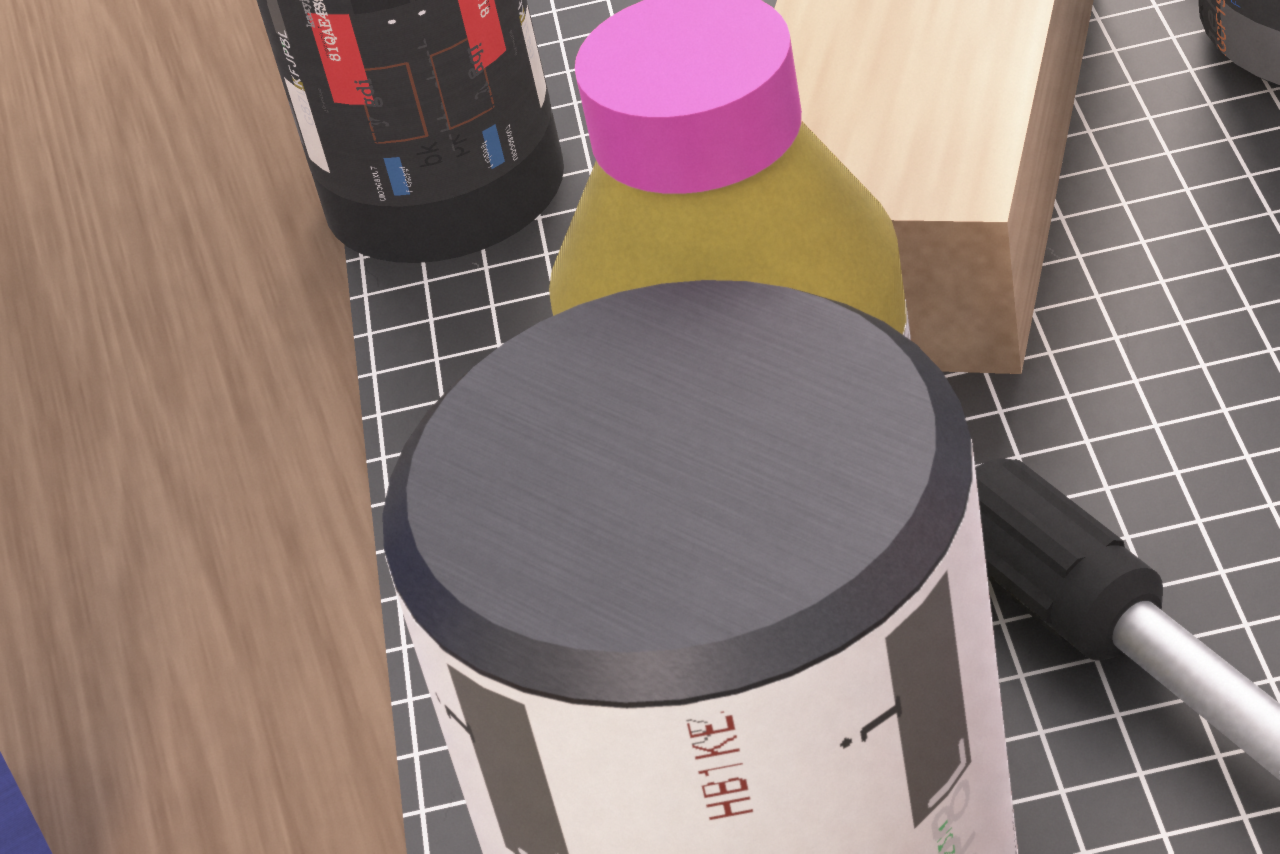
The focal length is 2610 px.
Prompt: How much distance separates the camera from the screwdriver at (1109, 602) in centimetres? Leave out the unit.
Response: 41.8

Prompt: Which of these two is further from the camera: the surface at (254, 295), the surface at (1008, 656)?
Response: surface at (254, 295)

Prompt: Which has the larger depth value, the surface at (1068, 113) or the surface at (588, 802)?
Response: surface at (1068, 113)

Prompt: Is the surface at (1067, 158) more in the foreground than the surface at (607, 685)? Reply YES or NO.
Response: NO

